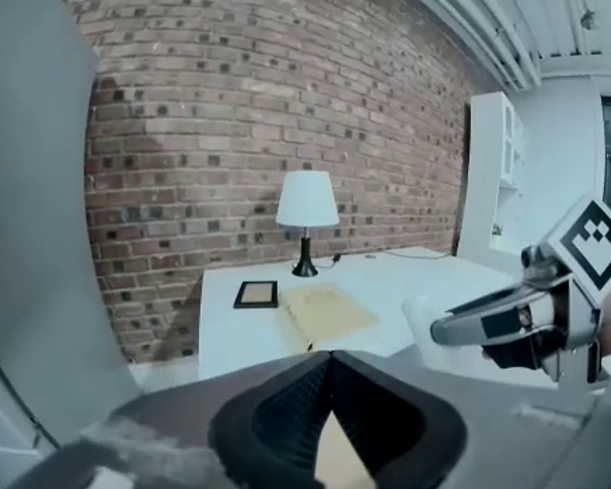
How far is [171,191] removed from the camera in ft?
2.15

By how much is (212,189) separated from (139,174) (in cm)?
25.5

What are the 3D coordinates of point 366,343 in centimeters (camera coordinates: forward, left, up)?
(39.6, -12.2, -20.4)

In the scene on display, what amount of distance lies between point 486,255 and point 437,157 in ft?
2.47

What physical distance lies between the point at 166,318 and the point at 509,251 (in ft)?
6.47

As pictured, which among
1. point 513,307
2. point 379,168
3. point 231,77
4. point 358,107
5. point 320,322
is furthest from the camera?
point 379,168

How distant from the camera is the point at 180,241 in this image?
704 mm

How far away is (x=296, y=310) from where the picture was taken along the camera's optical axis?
0.45 m

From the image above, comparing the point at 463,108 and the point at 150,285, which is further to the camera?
the point at 463,108

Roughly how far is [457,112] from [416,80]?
1.625 feet

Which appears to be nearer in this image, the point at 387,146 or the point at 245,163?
the point at 245,163

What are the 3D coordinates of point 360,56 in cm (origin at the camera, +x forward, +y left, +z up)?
(79.2, -24.8, 90.3)

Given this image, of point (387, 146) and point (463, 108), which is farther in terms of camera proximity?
point (463, 108)

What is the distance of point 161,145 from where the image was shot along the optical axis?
23.78 inches

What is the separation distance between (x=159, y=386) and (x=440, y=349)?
103.1 cm

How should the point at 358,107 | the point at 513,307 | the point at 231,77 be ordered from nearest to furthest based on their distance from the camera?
the point at 513,307 < the point at 231,77 < the point at 358,107

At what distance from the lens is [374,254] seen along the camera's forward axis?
1.02m

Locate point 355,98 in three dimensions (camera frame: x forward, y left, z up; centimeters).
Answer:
(84.0, -21.8, 67.3)

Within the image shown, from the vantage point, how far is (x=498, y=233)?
1272 millimetres

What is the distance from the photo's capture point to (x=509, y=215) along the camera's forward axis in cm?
149.6

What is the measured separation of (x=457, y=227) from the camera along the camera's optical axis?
143.8 centimetres

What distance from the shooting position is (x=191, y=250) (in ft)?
2.39

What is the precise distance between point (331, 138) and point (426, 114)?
28.58 inches
